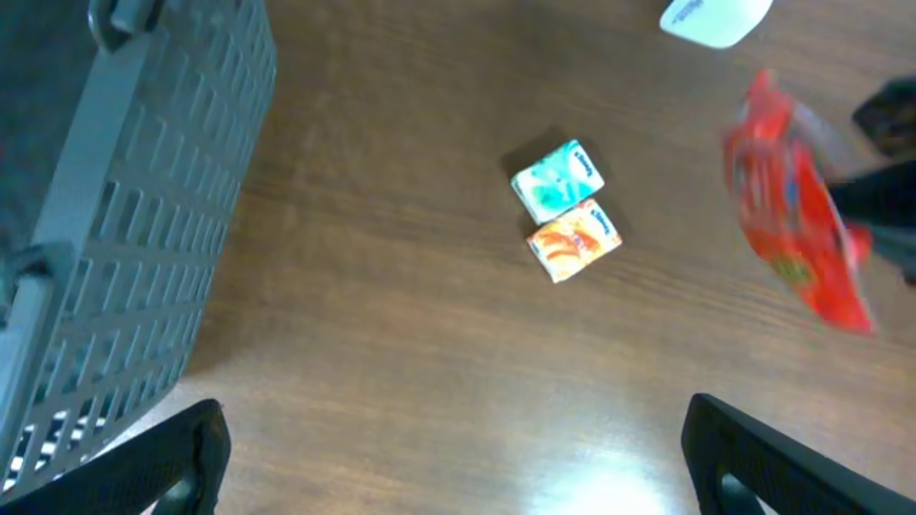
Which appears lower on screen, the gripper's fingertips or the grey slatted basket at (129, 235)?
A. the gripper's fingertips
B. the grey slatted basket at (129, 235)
A.

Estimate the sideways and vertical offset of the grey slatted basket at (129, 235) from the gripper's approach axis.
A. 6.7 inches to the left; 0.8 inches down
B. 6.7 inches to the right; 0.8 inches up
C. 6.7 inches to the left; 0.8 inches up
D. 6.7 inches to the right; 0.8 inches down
A.

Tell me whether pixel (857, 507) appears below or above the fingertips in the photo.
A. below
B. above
A.

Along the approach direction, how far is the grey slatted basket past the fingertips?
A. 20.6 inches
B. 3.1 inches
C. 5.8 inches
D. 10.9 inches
C.

